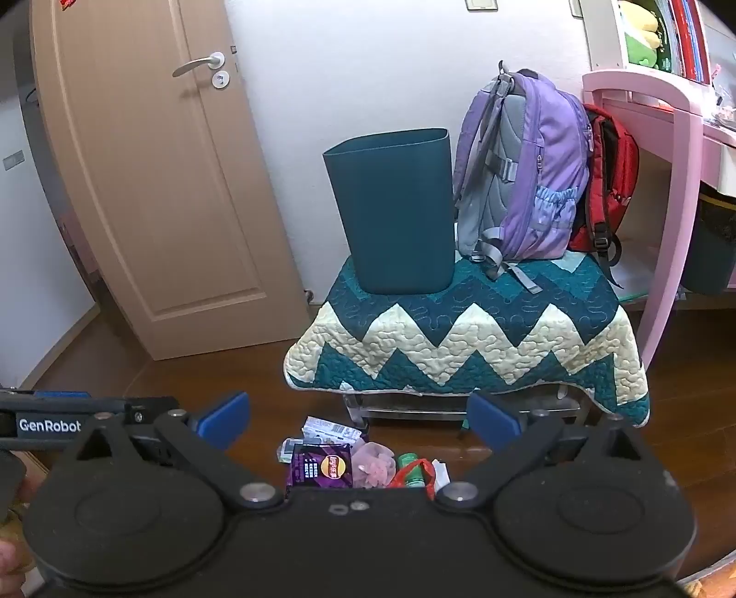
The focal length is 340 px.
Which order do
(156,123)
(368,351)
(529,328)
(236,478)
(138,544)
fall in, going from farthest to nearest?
(156,123) → (368,351) → (529,328) → (236,478) → (138,544)

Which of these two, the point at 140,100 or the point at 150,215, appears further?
the point at 150,215

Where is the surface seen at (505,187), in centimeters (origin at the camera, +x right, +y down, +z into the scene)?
(27.3, -24.4, 59.8)

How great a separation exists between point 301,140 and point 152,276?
0.716 metres

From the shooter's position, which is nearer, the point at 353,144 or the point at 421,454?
the point at 353,144

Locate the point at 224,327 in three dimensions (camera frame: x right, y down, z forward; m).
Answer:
(-0.542, 0.060, 1.220)

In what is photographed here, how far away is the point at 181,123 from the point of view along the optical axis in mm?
774

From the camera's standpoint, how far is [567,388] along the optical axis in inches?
26.93

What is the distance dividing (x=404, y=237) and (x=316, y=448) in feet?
1.569

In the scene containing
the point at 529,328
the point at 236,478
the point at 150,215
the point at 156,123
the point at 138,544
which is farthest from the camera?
the point at 150,215

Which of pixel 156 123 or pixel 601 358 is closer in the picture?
pixel 601 358

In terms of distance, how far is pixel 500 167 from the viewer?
608mm

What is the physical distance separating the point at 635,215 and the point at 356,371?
950 mm

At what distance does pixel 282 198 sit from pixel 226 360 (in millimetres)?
649

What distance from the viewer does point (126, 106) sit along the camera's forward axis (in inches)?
27.35

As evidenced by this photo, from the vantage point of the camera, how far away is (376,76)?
30.06 inches

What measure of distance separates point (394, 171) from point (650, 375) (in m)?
0.979

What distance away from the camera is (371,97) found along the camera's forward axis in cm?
80.5

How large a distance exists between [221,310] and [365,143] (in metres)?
0.810

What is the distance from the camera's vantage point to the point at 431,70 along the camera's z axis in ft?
2.377

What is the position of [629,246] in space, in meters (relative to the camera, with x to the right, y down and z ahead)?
(0.798, -0.198, 0.791)

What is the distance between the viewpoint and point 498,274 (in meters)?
0.656

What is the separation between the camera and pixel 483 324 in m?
0.565
